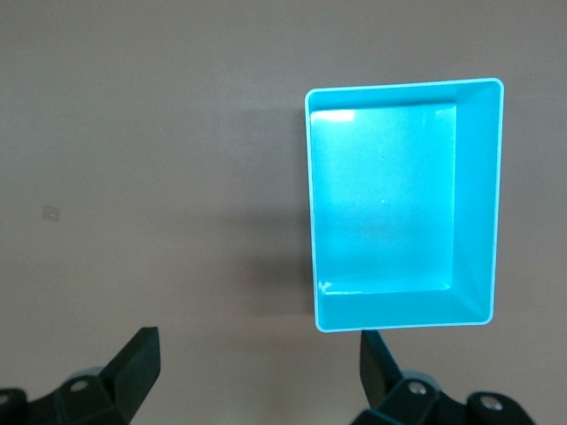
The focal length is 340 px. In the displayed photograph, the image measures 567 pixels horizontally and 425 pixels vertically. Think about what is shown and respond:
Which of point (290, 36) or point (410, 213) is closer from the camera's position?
point (290, 36)

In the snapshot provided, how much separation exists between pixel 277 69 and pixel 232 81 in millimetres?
69

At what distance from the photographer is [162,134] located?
52.6 centimetres

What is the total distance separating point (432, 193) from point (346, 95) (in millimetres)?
212

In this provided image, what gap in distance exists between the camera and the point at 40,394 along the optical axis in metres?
0.606

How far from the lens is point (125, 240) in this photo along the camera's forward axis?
1.821 feet

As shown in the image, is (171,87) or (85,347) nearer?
(171,87)

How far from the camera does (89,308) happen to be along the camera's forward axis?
22.69 inches

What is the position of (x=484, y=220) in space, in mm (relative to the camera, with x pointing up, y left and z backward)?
(-9, -267, -459)

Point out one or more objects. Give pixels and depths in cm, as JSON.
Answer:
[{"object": "box", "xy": [391, 213], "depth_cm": 53.7}]

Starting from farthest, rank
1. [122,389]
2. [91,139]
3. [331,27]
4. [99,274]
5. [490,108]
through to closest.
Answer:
[99,274] → [91,139] → [331,27] → [490,108] → [122,389]

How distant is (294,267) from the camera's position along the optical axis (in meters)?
0.557

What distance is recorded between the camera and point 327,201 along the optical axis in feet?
1.760

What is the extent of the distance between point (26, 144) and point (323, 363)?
59.9 cm

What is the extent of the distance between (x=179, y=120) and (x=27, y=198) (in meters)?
0.282

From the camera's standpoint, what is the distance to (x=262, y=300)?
22.34 inches

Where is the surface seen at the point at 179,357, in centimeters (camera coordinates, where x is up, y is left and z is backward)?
(-24.7, 18.3, -58.8)

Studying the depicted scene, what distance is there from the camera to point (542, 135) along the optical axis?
0.513 metres
